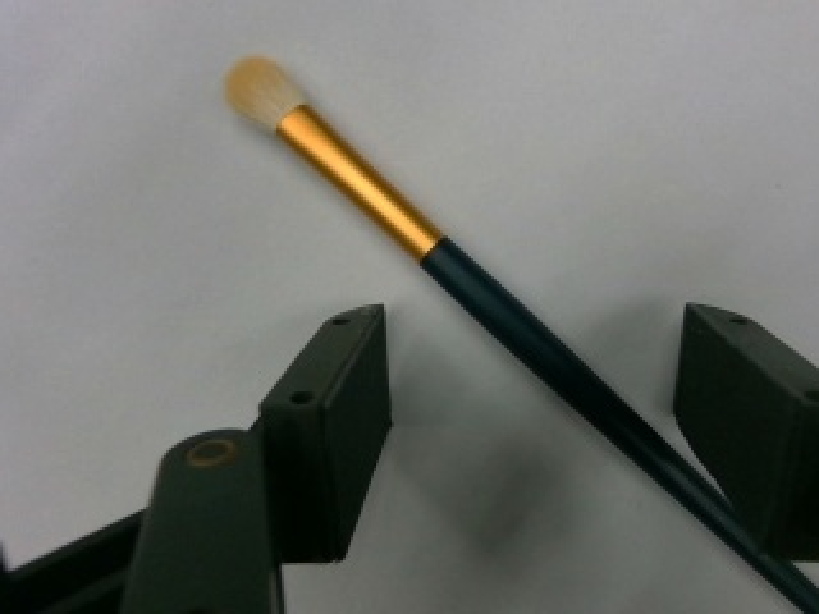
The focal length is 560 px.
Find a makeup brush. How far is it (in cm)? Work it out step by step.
Position in the image: (262, 93)
Opposite edges: (235, 66), (763, 577)
Size in the image = sqrt((763 - 235)^2 + (577 - 66)^2) = 735 px
Real size ≈ 15.6 cm
Depth = focal length * real size / size in the image = 560 * 15.6 / 735 = 11.9 cm
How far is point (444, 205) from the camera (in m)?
0.113
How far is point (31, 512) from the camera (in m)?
0.114
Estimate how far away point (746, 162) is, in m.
0.113
